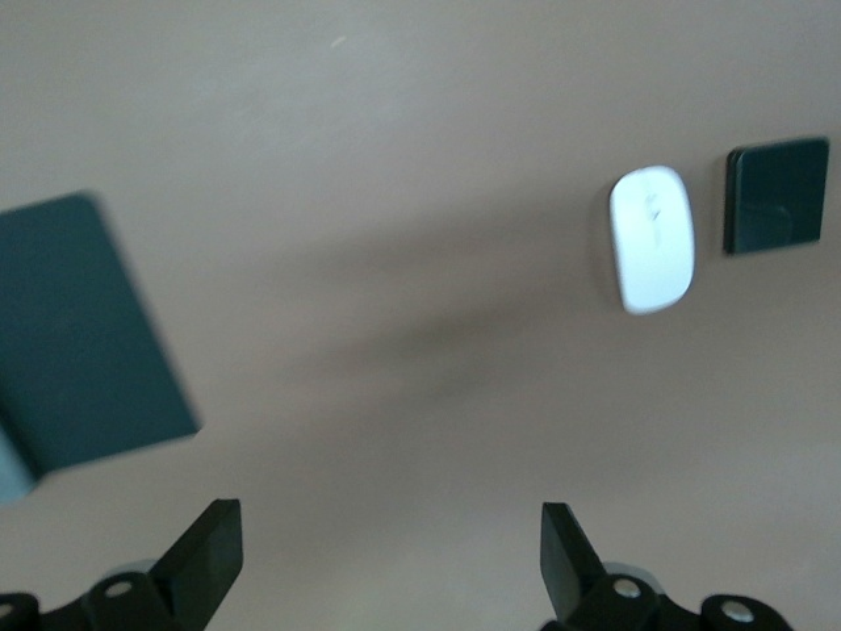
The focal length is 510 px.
Question: How wide is the white mouse, for grasping purposes in centimetres?
Answer: About 6.1 cm

Question: Report the longest visible dimension of the white mouse. (in centimetres)
Answer: About 11.2 cm

